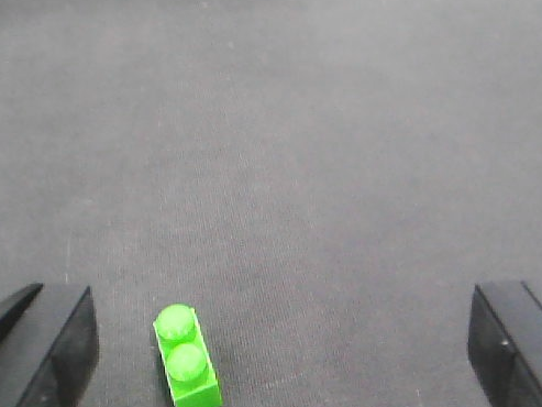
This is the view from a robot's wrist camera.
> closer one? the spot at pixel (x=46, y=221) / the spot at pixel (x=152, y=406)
The closer one is the spot at pixel (x=152, y=406).
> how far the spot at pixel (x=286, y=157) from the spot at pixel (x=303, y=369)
Best guess: 231 mm.
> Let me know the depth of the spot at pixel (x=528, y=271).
I'd say 479 mm.
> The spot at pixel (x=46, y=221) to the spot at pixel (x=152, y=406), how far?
Best guess: 214 mm.
